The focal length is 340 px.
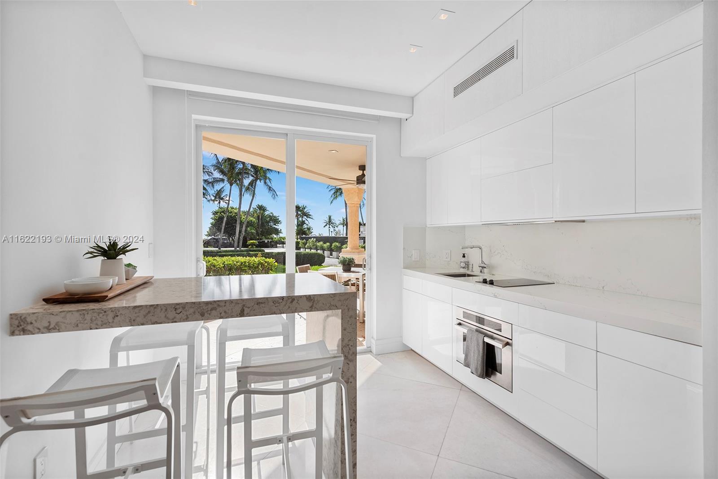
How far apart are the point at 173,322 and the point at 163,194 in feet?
6.81

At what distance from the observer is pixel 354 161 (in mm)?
3781

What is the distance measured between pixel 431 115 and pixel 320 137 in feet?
3.83

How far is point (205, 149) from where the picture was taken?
3.20 m

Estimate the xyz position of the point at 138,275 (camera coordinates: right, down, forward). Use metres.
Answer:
(-1.65, 0.27, 2.54)

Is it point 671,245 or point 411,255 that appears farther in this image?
point 411,255

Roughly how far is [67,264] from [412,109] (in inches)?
121

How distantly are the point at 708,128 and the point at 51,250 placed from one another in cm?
273

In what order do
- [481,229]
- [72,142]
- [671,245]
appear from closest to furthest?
[72,142], [671,245], [481,229]

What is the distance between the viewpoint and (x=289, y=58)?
272cm

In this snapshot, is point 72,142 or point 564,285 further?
point 564,285

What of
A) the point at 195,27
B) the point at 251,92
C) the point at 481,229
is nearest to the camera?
the point at 195,27

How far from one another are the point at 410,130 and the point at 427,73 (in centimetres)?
64

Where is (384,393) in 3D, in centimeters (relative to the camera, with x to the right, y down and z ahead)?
(21, 125, 276)

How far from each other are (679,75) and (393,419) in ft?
8.21

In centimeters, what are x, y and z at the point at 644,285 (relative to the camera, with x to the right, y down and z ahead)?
(171, 28, 204)

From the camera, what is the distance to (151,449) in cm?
203

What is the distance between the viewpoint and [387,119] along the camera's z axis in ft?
12.2

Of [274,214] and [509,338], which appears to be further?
[274,214]

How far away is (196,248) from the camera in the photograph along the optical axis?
10.3 feet

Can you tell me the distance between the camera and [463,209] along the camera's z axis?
10.4 feet

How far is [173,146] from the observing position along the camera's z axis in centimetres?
297

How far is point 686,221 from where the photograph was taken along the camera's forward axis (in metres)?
1.84
